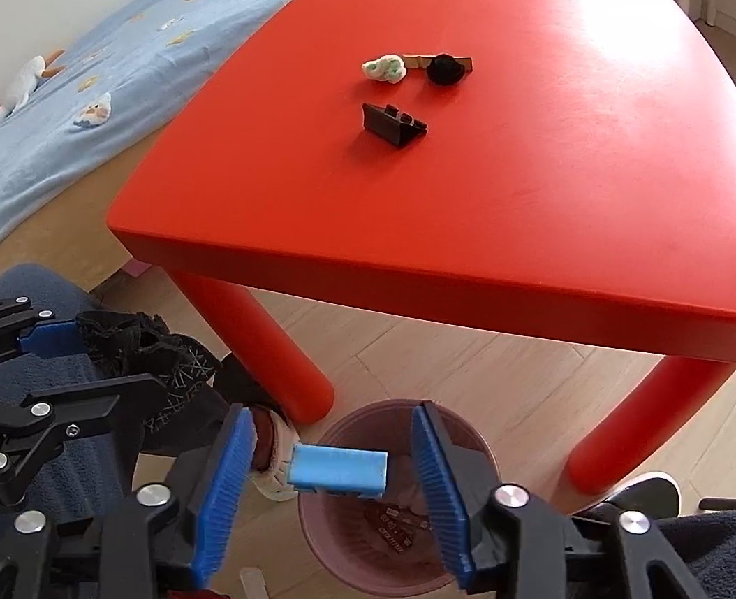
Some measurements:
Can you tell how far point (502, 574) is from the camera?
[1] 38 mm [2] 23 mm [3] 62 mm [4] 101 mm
[3]
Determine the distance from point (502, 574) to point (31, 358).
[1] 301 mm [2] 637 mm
[1]
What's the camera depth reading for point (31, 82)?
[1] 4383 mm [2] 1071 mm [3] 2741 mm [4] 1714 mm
[2]
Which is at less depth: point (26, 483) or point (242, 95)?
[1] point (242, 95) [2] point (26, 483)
[2]
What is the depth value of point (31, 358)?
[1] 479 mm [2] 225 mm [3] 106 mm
[2]
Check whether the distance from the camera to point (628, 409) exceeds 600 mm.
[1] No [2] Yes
[1]
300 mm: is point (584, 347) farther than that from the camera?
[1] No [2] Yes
[2]
